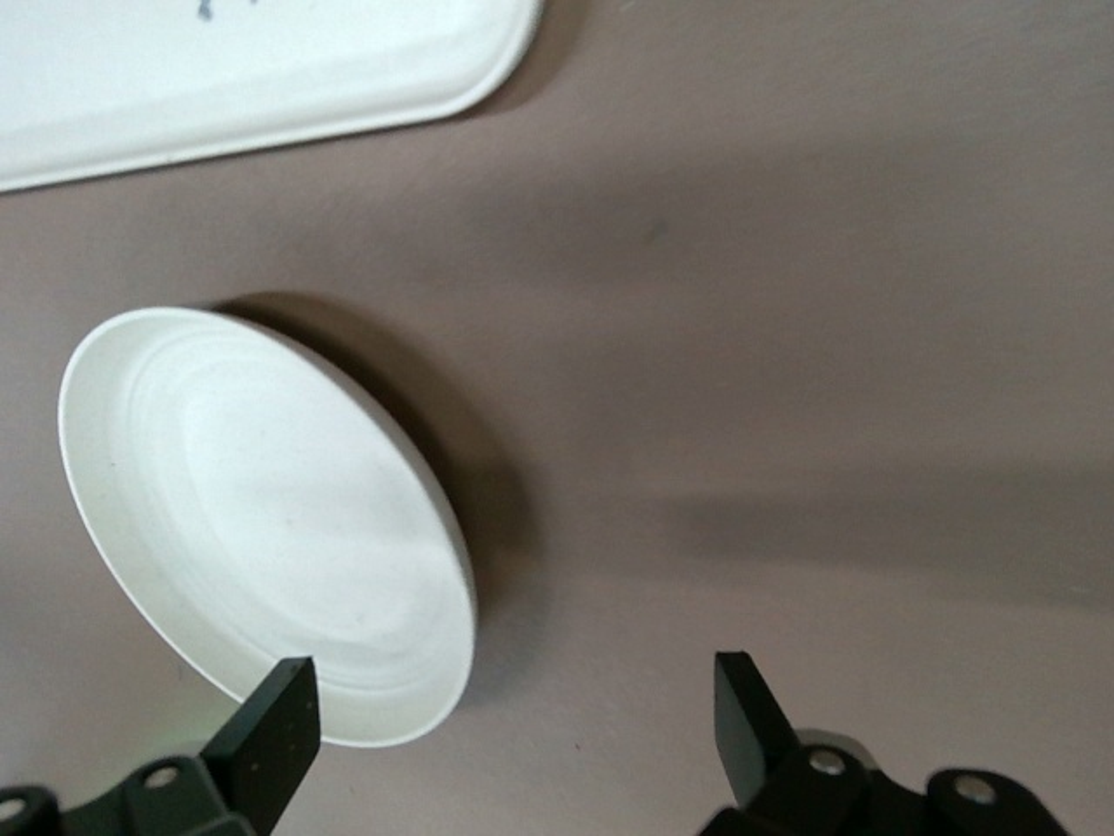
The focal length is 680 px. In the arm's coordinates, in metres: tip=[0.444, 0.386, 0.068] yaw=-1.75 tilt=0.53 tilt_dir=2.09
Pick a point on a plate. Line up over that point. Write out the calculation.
Plate: pixel (260, 514)
Where the gripper would land: (612, 517)
Error right in the picture ~ -0.157 m
Error up in the picture ~ -0.035 m
Picture right, in the arm's axes = (cos(yaw), sin(yaw)) = (cos(-1.75), sin(-1.75)) = (-0.178, -0.984)
Picture up, in the arm's axes = (-sin(yaw), cos(yaw)) = (0.984, -0.178)
Move = error right * picture right + error up * picture up = -0.157 * (-0.178, -0.984) + (-0.035) * (0.984, -0.178) = (-0.006, 0.161) m
New position = tip + move = (0.444, 0.386) + (-0.006, 0.161) = (0.438, 0.547) m
Length of the move = sqrt((-0.006)**2 + 0.161**2) = 0.161 m
Lined up already (within 0.02 m)? 0.161 >= 0.02, so no
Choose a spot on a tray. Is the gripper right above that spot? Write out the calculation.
Tray: pixel (227, 72)
Where the gripper would land: (612, 517)
Error right in the picture ~ -0.125 m
Error up in the picture ~ 0.134 m
Picture right, in the arm's axes = (cos(yaw), sin(yaw)) = (cos(-1.75), sin(-1.75)) = (-0.178, -0.984)
Picture up, in the arm's axes = (-sin(yaw), cos(yaw)) = (0.984, -0.178)
Move = error right * picture right + error up * picture up = -0.125 * (-0.178, -0.984) + 0.134 * (0.984, -0.178) = (0.154, 0.099) m
New position = tip + move = (0.444, 0.386) + (0.154, 0.099) = (0.598, 0.485) m
Length of the move = sqrt(0.154**2 + 0.099**2) = 0.183 m
Lined up (within 0.02 m)? 0.183 >= 0.02, so no
